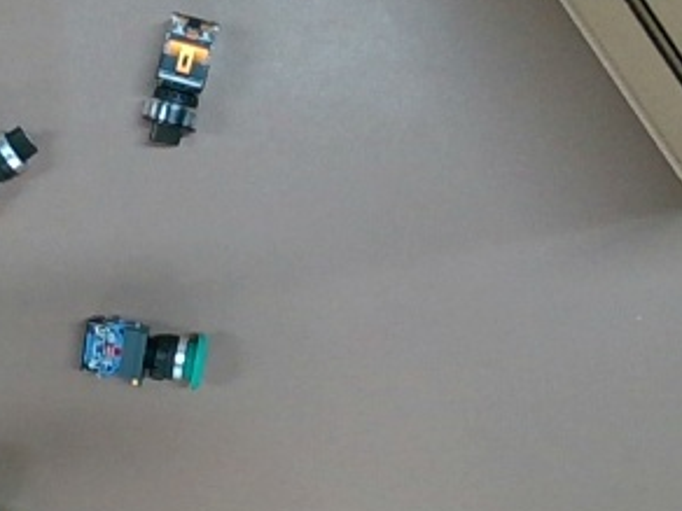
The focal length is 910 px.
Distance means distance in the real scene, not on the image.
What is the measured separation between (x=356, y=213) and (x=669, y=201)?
0.202m

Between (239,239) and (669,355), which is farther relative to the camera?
(669,355)

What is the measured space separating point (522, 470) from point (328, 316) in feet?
0.573

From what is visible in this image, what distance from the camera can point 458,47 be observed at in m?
0.595

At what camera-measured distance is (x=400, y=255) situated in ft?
1.993

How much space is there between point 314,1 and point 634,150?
0.226 meters

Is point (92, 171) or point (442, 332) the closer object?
point (92, 171)

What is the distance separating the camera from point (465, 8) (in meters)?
0.592

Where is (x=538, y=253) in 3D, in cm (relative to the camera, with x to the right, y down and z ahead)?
(12.5, 0.0, 62.1)

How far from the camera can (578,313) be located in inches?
24.87

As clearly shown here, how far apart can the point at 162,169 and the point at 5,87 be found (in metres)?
0.111

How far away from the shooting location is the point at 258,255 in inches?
23.34

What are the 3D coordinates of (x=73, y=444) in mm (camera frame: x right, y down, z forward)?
(-182, 129, 590)

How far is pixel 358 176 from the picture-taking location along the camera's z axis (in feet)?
1.956

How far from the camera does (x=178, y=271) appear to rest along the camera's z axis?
1.923 ft

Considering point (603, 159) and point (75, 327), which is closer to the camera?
point (75, 327)

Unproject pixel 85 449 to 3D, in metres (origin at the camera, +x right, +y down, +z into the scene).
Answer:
(-0.174, 0.132, 0.592)

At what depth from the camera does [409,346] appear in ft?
2.025

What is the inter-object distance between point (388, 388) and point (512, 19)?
24.7 cm

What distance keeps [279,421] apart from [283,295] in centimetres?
8.7

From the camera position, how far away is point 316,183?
0.593 m
